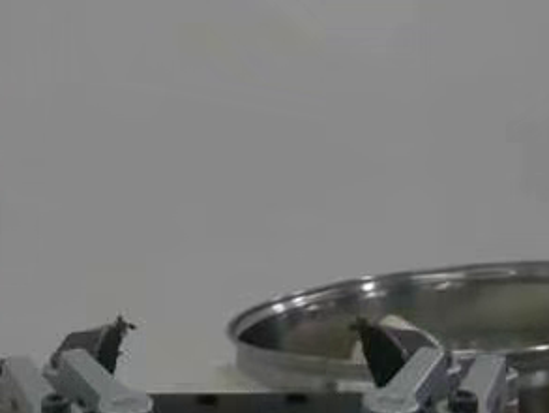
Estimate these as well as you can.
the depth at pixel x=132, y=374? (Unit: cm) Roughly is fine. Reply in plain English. From the viewpoint of this photo, pixel x=132, y=374 is 72 centimeters away.
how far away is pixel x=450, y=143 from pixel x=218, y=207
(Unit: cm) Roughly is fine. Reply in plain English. The distance of pixel x=218, y=207 from pixel x=450, y=143 is about 30 centimeters.
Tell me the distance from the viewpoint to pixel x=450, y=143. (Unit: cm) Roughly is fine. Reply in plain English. The camera sees pixel x=450, y=143 at a depth of 79 centimeters.
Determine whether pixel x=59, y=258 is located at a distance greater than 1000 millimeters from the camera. No.
